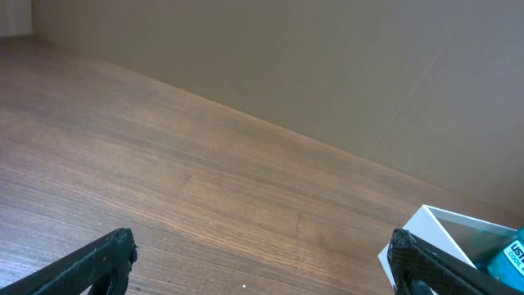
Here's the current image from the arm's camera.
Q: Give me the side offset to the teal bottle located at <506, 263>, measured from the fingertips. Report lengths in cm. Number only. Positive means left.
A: -32.0
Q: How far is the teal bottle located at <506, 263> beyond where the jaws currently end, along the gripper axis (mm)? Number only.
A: 174
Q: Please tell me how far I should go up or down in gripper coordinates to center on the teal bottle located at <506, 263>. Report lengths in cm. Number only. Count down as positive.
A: 21.6
